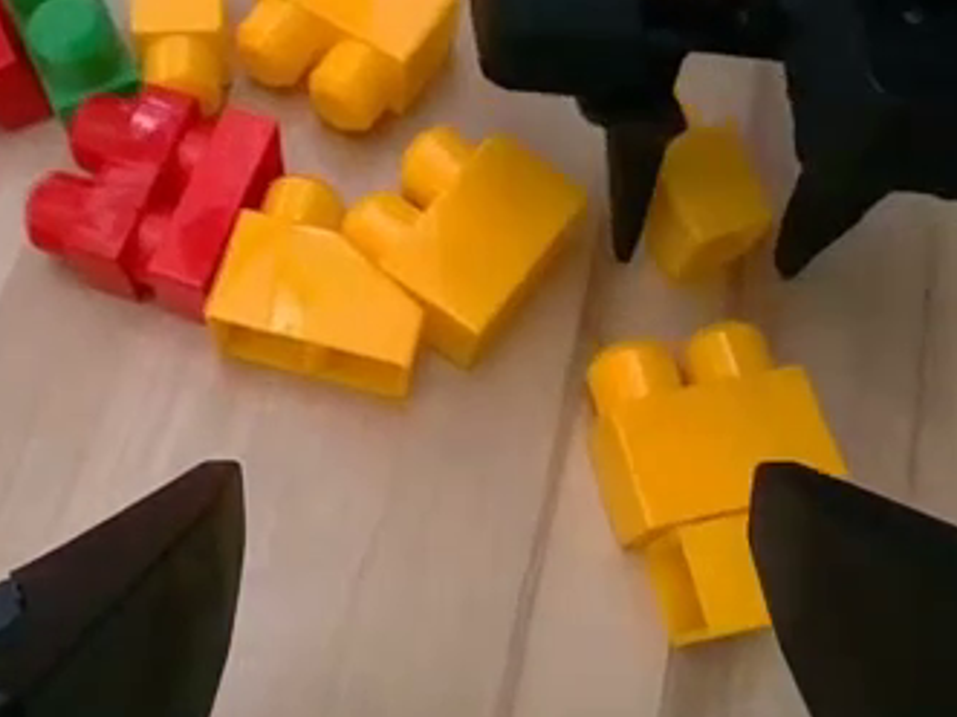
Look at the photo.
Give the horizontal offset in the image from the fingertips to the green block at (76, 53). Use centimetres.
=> left by 11.9 centimetres
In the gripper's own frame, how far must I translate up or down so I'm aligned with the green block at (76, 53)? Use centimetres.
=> up by 4.4 centimetres
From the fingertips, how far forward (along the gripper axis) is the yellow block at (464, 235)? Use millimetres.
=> 189 millimetres
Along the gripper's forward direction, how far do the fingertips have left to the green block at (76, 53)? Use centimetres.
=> 22.1 centimetres
